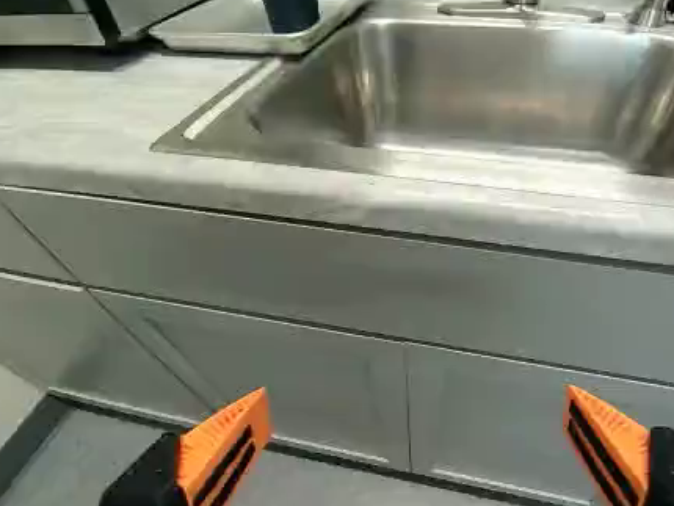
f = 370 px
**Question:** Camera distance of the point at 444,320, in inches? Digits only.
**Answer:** 14.5

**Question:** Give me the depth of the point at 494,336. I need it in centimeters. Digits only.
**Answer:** 36.0

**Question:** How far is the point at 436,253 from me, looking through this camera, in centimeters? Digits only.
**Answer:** 31.1

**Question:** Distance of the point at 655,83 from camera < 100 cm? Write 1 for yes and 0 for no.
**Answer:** 1

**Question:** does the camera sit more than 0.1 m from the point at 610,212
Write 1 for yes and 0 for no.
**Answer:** 1

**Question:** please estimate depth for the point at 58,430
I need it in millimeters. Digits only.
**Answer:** 1125

